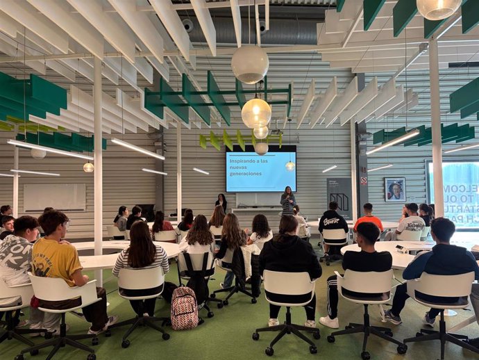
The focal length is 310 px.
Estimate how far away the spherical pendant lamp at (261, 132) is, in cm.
562.9
